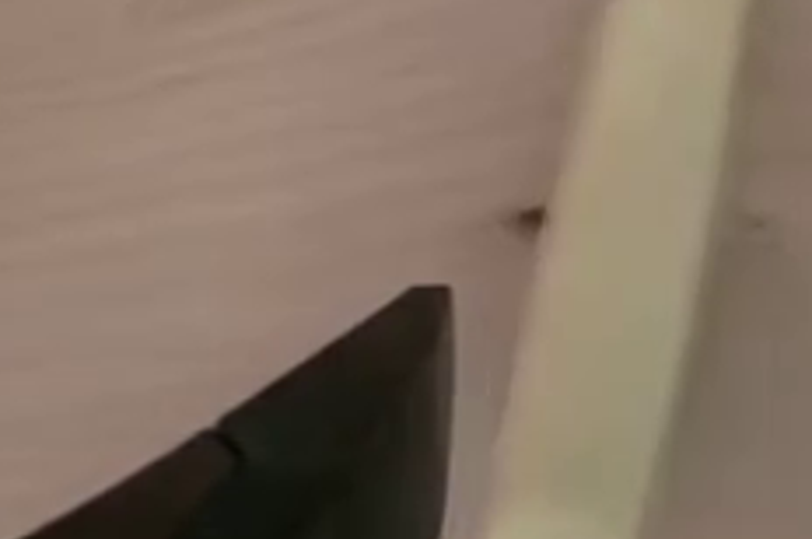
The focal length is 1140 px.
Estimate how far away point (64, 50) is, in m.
0.151
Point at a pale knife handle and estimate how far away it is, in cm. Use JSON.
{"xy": [649, 99], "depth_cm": 13.5}
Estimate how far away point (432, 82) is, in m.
0.143
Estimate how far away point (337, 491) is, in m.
0.068
